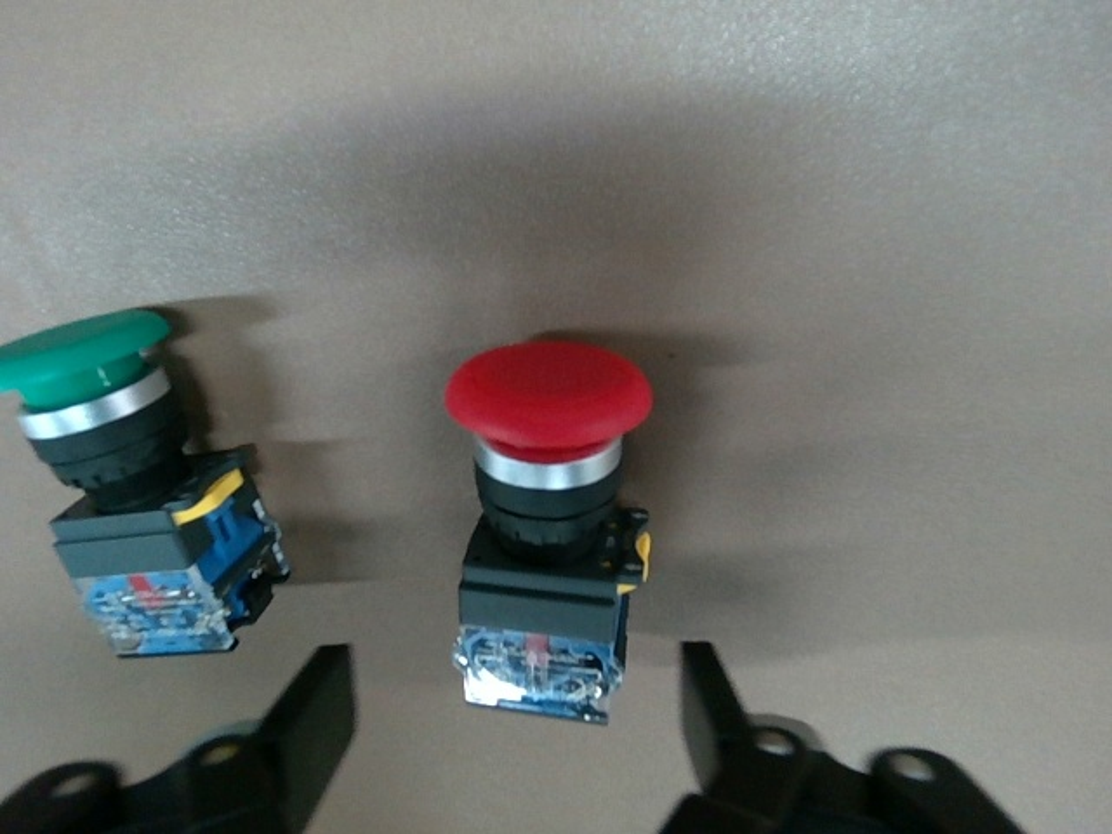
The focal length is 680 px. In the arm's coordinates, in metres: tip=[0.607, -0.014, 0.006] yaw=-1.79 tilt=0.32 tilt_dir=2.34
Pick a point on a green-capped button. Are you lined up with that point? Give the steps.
Green-capped button: at (63, 365)
Spot straight below the gripper: (515, 664)
Offset right in the image: about -0.090 m
Offset up in the image: about 0.076 m
Image right, in the arm's axes = (cos(yaw), sin(yaw)) = (cos(-1.79), sin(-1.79)) = (-0.217, -0.976)
Image up, in the arm's axes = (-sin(yaw), cos(yaw)) = (0.976, -0.217)
Move = offset right * image right + offset up * image up = -0.090 * (-0.217, -0.976) + 0.076 * (0.976, -0.217) = (0.094, 0.071) m
Target = tip + move = (0.607, -0.014) + (0.094, 0.071) = (0.701, 0.057) m
Distance to move = sqrt(0.094^2 + 0.071^2) = 0.118 m
Lined up (within 0.02 m)? 0.118 >= 0.02, so no
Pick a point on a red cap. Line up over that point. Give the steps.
Red cap: at (542, 400)
Spot straight below the gripper: (515, 664)
Offset right in the image: about 0.009 m
Offset up in the image: about 0.073 m
Image right, in the arm's axes = (cos(yaw), sin(yaw)) = (cos(-1.79), sin(-1.79)) = (-0.217, -0.976)
Image up, in the arm's axes = (-sin(yaw), cos(yaw)) = (0.976, -0.217)
Move = offset right * image right + offset up * image up = 0.009 * (-0.217, -0.976) + 0.073 * (0.976, -0.217) = (0.069, -0.025) m
Target = tip + move = (0.607, -0.014) + (0.069, -0.025) = (0.676, -0.039) m
Distance to move = sqrt(0.069^2 + (-0.025)^2) = 0.073 m
Lined up before moving (within 0.02 m)? 0.073 >= 0.02, so no
